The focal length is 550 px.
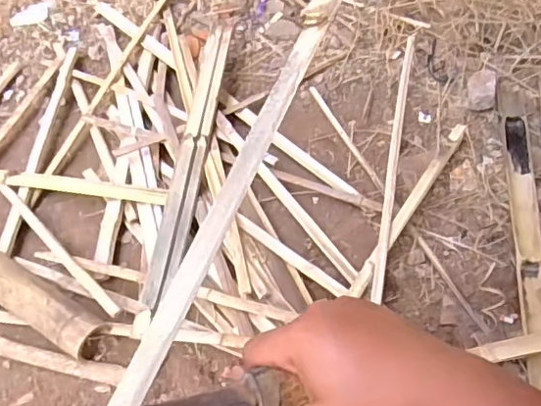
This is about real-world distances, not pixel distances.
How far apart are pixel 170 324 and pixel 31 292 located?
2.083 feet

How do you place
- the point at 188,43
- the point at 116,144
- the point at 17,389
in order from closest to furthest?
1. the point at 17,389
2. the point at 116,144
3. the point at 188,43

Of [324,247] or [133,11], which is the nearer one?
[324,247]

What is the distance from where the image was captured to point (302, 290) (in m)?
0.944

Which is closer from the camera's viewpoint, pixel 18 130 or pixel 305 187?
pixel 305 187

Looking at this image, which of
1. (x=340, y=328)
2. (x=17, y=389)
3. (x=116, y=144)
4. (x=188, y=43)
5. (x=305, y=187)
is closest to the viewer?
(x=340, y=328)

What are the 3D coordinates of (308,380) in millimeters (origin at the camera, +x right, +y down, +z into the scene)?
(24, 108, 338)

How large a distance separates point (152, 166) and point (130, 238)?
0.157m

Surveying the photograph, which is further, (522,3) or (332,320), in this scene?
(522,3)

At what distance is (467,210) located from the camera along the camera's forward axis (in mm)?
1043

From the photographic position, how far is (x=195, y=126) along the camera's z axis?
1.136 meters

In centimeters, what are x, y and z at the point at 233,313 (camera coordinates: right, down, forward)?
(-5.7, 18.0, 91.3)

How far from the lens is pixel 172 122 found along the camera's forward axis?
1.199m

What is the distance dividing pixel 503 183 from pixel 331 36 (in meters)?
0.612

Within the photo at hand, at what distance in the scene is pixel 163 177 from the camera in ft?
3.722

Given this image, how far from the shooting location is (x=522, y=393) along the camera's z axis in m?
0.299

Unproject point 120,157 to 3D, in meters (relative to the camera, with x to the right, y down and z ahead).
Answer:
(-0.303, -0.094, 1.165)

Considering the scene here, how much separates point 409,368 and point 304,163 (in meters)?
0.833

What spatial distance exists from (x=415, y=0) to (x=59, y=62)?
2.980 feet

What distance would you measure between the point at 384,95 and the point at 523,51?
360 mm

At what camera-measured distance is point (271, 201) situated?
42.78 inches

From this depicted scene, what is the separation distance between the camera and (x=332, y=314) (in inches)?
13.52

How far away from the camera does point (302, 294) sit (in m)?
0.946
